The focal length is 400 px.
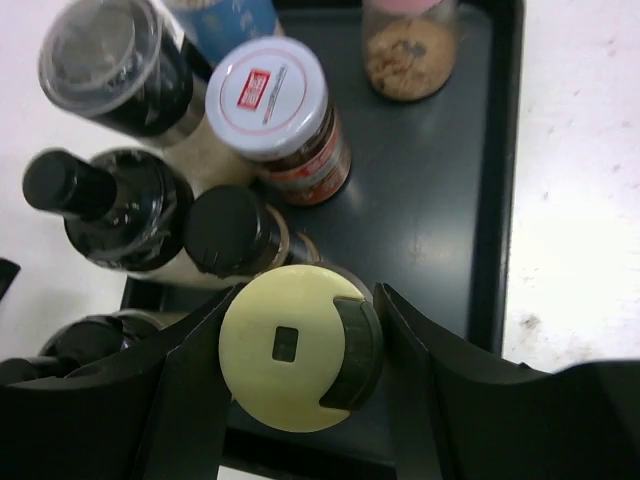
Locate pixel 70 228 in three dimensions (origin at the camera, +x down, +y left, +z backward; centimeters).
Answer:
(-0.7, 11.1, -17.2)

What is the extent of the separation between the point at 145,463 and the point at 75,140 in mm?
341

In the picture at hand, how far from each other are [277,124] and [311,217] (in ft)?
0.32

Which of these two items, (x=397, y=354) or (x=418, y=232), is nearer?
(x=397, y=354)

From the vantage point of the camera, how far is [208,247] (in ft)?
0.55

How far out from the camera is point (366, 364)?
0.10 meters

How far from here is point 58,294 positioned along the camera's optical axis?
0.30m

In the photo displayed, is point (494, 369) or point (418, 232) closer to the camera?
point (494, 369)

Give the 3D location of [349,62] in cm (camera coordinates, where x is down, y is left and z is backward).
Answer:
(-13.4, -2.1, -29.0)

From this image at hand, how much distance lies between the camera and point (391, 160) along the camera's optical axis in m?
0.27

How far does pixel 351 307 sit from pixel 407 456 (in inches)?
1.55

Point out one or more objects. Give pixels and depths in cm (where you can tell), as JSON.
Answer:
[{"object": "white-capped jar", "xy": [268, 98], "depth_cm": 18.7}, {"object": "flat black tray", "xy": [440, 200], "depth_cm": 25.6}, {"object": "dark round-capped bottle", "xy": [228, 232], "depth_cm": 16.6}, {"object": "pale-yellow-capped bottle", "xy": [285, 370], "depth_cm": 10.2}, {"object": "narrow black-capped bottle", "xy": [65, 185], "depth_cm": 14.2}, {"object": "clear-lidded grinder", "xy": [105, 60]}]

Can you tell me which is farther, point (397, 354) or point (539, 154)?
point (539, 154)

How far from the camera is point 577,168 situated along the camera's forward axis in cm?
24.3

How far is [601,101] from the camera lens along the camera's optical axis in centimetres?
24.8

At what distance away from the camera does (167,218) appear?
0.17 metres

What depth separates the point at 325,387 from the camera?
0.331ft

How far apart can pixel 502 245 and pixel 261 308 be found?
0.545 ft
